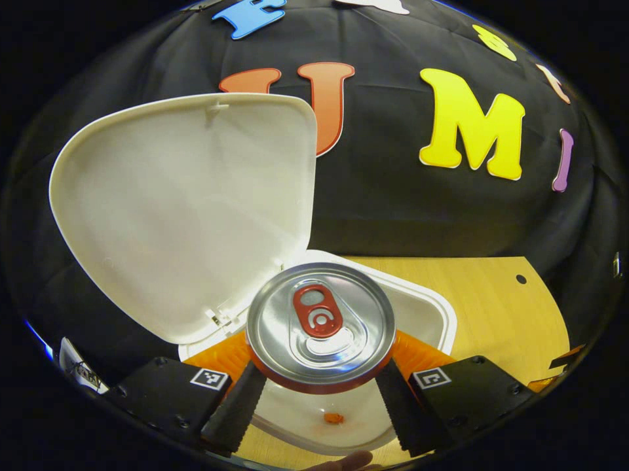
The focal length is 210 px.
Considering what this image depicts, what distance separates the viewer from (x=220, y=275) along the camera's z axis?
5.58 inches

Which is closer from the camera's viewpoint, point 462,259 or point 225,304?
point 225,304

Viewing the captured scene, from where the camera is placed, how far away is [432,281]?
1.678ft

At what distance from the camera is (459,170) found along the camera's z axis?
390 mm

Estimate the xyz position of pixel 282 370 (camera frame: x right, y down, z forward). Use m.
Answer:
(-0.016, 0.069, 0.076)

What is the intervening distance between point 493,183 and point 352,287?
55.9 cm

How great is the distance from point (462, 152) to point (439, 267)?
39.0 centimetres

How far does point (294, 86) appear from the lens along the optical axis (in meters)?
0.346

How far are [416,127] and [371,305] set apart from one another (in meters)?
0.444

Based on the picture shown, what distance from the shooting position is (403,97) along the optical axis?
12.78 inches

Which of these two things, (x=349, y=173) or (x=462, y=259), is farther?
(x=462, y=259)

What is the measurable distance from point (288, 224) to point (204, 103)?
5.37 inches

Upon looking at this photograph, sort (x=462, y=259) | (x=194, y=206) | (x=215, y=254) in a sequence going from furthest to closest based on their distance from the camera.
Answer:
(x=462, y=259), (x=215, y=254), (x=194, y=206)

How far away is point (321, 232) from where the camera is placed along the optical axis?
1.765 feet

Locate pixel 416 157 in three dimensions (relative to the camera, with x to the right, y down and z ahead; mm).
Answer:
(222, -199, 394)

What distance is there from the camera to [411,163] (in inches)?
15.97

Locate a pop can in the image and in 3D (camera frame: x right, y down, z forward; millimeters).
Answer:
[321, 325], at (3, 47, 89)

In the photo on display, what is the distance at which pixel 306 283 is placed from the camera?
10.4 cm

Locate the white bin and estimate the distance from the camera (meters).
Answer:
(431, 307), 0.161 meters
